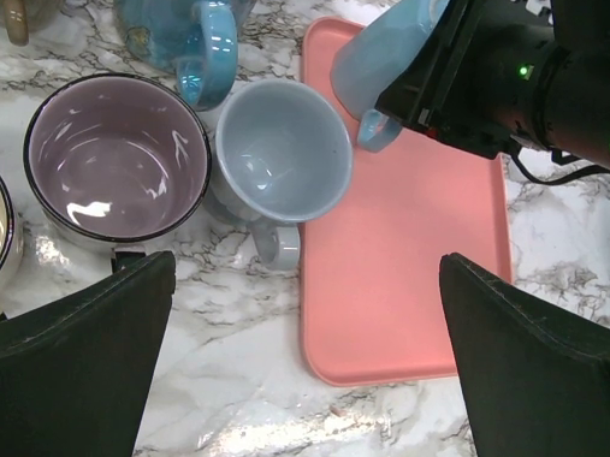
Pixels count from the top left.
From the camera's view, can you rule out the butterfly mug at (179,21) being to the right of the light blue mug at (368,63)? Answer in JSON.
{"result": "yes"}
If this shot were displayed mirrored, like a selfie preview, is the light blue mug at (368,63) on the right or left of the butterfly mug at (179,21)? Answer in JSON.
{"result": "left"}
